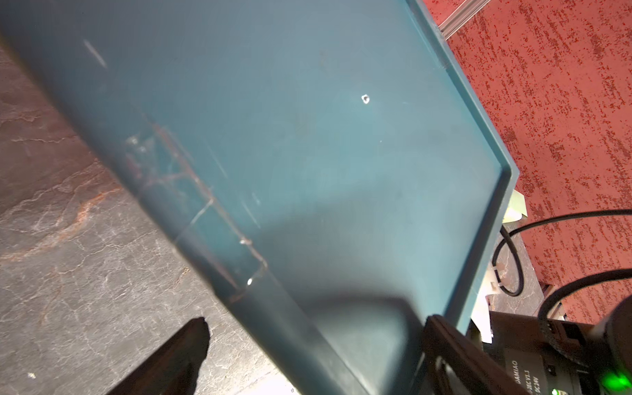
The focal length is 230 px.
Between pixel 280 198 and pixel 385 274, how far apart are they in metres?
0.053

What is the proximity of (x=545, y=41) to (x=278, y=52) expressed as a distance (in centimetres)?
79.2

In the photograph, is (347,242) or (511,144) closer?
(347,242)

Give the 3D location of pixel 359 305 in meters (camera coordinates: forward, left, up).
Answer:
(0.085, -0.016, -0.037)

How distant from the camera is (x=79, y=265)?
21.2 centimetres

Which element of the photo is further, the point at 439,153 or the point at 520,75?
the point at 520,75

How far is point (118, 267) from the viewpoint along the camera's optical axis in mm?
224

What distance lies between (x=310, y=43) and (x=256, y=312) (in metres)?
0.102

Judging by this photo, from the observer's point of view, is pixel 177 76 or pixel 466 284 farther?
pixel 466 284

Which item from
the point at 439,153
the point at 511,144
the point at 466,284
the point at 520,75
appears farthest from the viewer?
the point at 511,144

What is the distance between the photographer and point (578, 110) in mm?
534

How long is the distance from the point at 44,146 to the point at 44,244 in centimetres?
8.8

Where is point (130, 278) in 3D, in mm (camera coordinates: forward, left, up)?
(227, 182, -74)

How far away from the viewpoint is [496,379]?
63 millimetres

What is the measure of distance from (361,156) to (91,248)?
0.268 m

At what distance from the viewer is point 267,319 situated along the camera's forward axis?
66mm

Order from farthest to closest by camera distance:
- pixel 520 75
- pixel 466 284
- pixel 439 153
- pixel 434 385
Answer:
1. pixel 520 75
2. pixel 439 153
3. pixel 466 284
4. pixel 434 385

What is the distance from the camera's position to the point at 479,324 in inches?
7.36

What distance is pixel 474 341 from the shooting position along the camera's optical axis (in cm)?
18.8

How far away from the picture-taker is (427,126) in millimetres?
139

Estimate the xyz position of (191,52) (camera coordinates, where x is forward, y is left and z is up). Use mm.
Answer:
(70, 38, 41)

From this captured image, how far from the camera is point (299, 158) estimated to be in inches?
3.33

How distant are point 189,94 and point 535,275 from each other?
920 mm
